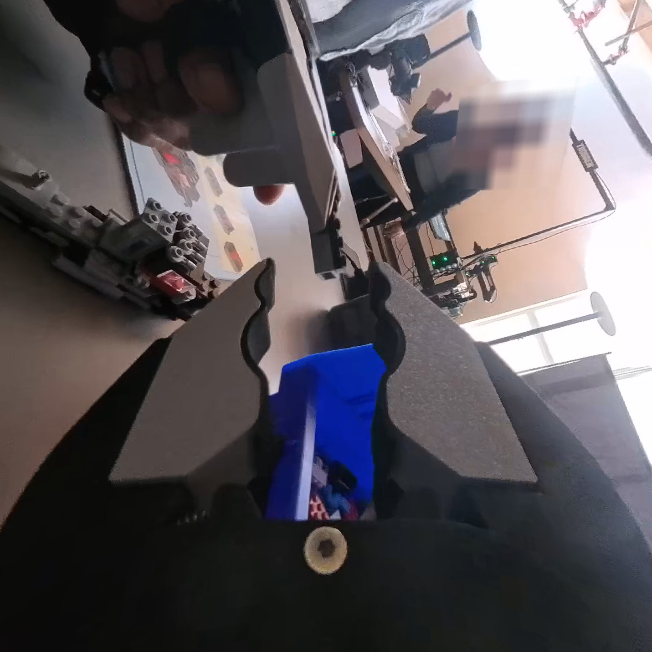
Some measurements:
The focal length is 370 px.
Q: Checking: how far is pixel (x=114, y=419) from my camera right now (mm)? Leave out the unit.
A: 74
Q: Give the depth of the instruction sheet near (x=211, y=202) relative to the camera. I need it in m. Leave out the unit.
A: 0.288
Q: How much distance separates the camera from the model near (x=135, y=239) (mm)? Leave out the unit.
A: 166
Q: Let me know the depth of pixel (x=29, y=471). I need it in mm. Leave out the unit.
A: 140
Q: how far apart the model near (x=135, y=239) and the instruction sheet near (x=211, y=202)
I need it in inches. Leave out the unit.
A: 5.4
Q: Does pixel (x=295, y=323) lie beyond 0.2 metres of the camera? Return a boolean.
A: true
